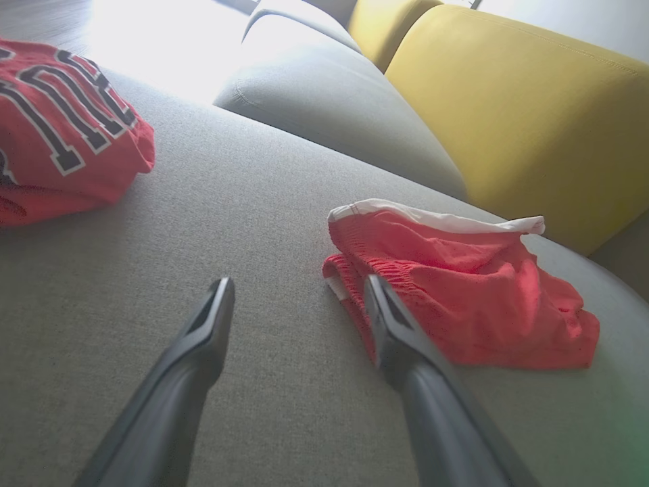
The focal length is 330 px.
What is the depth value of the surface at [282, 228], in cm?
25.6
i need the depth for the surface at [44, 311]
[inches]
5.7
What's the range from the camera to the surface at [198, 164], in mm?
268
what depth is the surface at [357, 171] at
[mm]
399
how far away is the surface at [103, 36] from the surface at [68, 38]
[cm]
15.4
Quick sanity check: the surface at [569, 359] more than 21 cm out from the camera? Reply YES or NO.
YES
